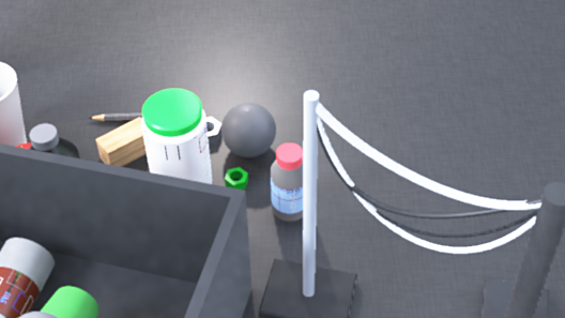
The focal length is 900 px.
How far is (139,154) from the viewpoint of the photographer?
3.800 ft

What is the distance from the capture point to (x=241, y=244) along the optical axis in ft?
3.032

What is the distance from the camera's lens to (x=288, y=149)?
1033mm

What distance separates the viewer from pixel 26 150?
0.939 meters

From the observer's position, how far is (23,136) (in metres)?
1.154

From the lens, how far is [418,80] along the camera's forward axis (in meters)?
1.252

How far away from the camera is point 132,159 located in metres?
1.154

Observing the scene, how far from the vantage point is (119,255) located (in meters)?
1.023

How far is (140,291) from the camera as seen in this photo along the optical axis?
101.8cm
